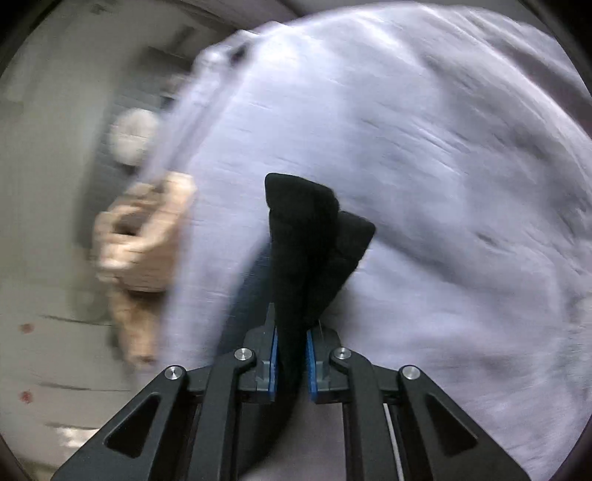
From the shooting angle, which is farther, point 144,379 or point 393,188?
point 144,379

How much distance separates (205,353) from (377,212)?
0.282m

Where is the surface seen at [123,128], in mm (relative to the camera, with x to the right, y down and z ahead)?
(-1086, -786, 1005)

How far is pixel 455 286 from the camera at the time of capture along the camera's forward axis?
0.361 feet

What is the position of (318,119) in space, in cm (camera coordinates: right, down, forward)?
(3.1, -14.3, 21.9)

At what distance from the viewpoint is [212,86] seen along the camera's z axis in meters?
0.546

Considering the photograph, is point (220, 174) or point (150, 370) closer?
point (220, 174)

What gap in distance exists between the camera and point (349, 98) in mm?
189

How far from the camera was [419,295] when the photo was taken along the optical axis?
0.420 ft

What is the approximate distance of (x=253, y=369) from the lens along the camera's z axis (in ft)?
0.239

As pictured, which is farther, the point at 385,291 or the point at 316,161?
the point at 316,161

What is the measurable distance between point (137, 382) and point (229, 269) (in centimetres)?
84.3

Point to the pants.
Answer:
(310, 236)

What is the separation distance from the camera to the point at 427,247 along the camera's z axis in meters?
0.130

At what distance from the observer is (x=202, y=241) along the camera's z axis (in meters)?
0.337

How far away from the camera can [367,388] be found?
0.057m

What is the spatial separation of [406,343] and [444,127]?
0.519 ft

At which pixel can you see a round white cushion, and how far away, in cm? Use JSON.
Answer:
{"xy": [133, 136], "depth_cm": 103.5}

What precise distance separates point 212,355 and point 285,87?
15.61 inches
